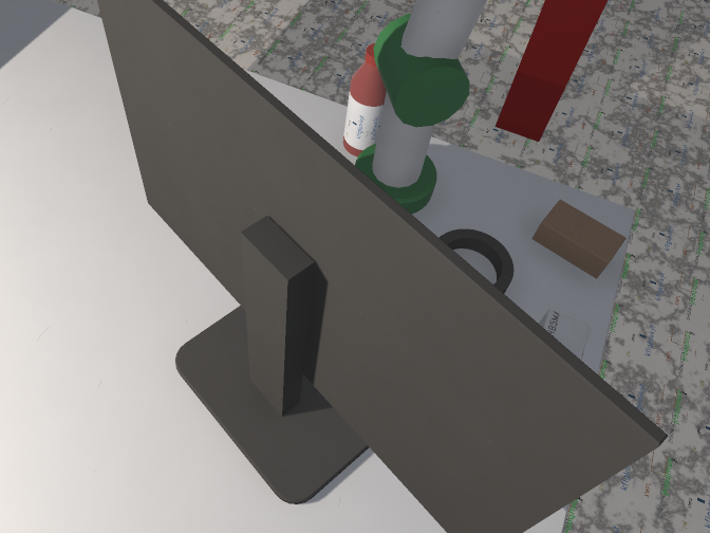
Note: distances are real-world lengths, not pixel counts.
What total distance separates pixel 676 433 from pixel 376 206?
1.626m

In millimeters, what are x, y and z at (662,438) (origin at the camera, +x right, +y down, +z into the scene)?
(138, 77, 296)

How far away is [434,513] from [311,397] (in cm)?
19.0

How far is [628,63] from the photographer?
253.7 cm

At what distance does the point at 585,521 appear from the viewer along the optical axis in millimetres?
1540

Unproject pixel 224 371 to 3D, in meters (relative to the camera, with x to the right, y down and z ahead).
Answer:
(-0.144, 0.116, 0.694)

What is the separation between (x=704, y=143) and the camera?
91.53 inches

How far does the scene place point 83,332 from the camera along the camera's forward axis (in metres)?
0.710

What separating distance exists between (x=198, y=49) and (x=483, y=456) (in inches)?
13.06

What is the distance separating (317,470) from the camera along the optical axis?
0.646 metres

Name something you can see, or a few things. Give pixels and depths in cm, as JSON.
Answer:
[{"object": "bottle", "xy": [365, 106], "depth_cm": 83.0}, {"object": "box", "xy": [578, 238], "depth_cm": 81.9}, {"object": "monitor", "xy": [351, 308], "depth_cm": 46.0}]

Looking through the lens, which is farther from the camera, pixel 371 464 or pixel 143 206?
pixel 143 206

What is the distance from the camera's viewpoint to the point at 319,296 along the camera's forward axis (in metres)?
0.492

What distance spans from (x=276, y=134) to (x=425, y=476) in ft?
0.999

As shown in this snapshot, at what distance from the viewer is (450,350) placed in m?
0.387

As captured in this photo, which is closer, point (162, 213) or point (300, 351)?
point (300, 351)

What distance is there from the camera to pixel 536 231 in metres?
0.843

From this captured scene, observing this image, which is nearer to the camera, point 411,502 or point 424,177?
point 411,502
